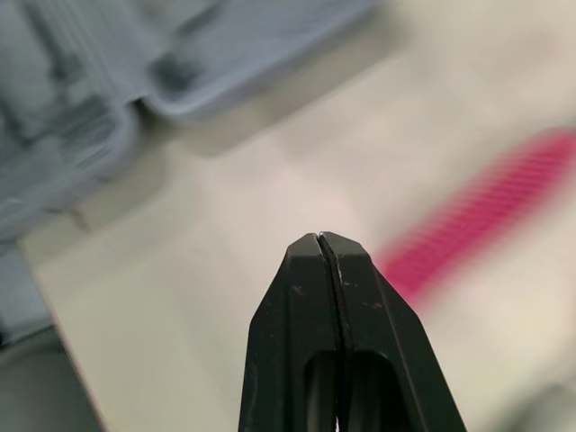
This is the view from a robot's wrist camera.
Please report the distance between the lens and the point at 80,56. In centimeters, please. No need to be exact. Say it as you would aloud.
Sixteen centimetres.
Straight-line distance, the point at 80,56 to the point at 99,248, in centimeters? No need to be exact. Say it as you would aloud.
Nine centimetres.
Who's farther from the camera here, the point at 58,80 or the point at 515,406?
The point at 58,80.
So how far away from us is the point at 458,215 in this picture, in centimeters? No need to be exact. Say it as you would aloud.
Fourteen centimetres.
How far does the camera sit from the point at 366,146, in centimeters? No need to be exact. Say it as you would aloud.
Fifteen centimetres.
